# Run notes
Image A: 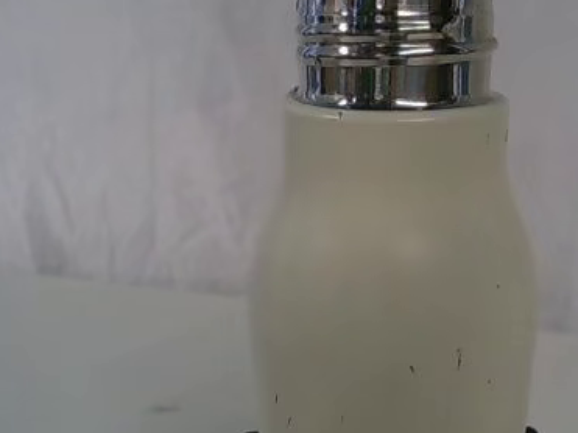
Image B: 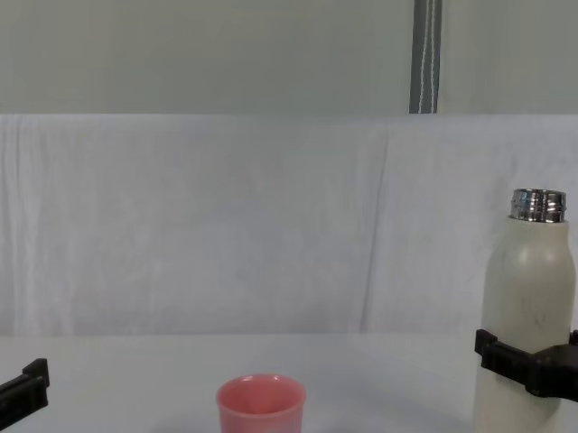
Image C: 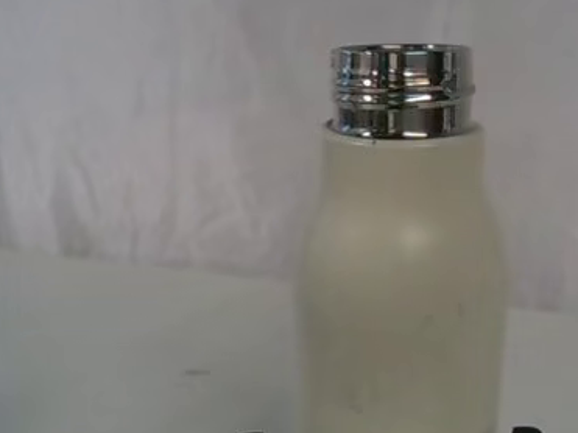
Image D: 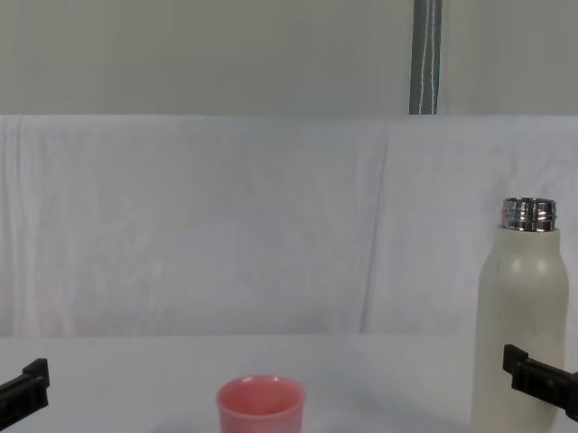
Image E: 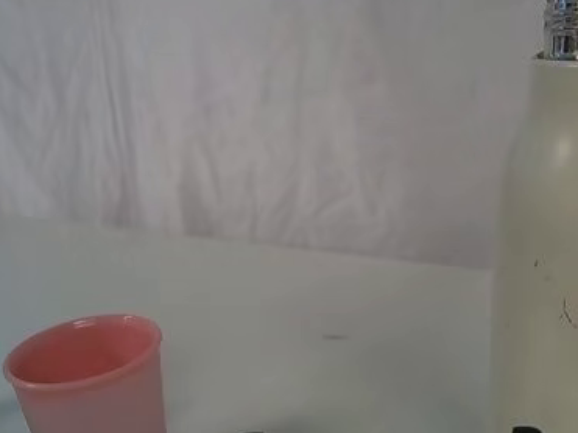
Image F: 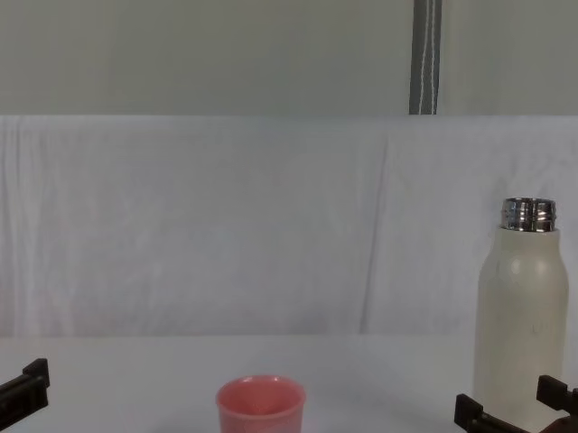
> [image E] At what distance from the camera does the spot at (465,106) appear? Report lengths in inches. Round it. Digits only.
22
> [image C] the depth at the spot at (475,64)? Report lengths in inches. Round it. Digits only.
20
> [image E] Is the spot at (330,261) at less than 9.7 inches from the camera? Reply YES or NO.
NO
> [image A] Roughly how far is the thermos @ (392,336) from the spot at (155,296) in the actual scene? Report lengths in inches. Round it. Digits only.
18
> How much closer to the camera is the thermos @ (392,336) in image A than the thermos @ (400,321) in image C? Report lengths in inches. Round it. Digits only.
1
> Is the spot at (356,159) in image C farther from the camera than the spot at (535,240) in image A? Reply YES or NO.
NO
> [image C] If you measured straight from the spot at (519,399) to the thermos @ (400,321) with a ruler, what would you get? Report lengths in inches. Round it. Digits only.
11
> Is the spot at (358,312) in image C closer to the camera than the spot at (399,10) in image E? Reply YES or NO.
YES
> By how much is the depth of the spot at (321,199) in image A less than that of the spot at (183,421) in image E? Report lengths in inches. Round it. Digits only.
10
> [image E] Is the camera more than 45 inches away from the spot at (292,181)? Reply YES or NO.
NO
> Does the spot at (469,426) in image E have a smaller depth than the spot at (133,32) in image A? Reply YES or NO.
YES
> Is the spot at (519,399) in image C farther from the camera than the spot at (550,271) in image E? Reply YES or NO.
YES
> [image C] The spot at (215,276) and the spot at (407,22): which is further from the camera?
spot at (215,276)
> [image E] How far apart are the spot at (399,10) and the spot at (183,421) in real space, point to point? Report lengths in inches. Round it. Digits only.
16
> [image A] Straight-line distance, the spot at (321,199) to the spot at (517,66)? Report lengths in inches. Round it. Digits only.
15
